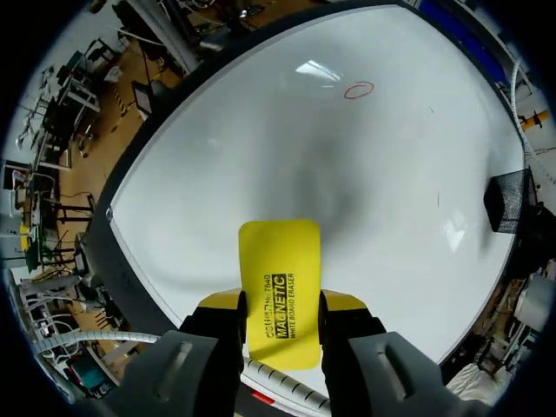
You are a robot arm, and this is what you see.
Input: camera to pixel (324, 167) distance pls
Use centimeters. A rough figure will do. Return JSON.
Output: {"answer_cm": 17}
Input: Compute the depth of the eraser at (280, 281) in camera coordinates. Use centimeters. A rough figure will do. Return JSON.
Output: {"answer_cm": 9}
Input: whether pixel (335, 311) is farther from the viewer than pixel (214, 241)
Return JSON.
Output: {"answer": false}
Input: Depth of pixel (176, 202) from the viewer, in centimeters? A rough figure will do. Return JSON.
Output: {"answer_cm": 18}
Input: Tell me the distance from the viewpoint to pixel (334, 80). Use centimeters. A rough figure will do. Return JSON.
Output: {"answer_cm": 17}
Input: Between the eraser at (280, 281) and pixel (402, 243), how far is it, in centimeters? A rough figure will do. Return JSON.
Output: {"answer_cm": 14}
